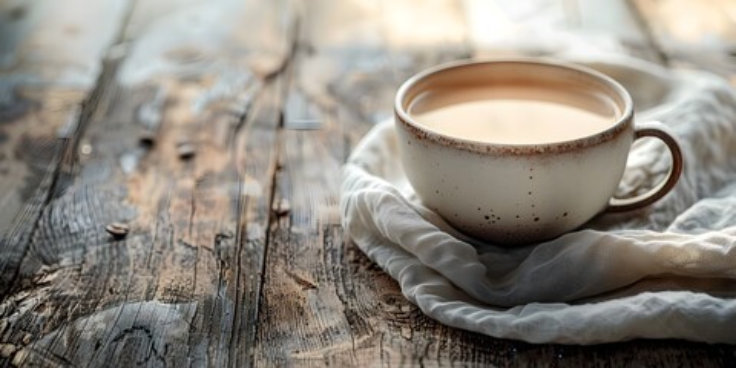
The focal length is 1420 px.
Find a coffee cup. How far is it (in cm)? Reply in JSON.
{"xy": [520, 147], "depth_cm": 58.9}
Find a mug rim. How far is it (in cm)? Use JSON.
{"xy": [514, 146], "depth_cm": 59.0}
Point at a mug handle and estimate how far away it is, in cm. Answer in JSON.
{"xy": [663, 186], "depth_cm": 64.4}
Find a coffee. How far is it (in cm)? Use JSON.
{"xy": [512, 114], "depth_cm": 65.4}
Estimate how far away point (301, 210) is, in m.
0.677
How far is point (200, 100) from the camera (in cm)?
80.1
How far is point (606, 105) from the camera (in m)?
0.646
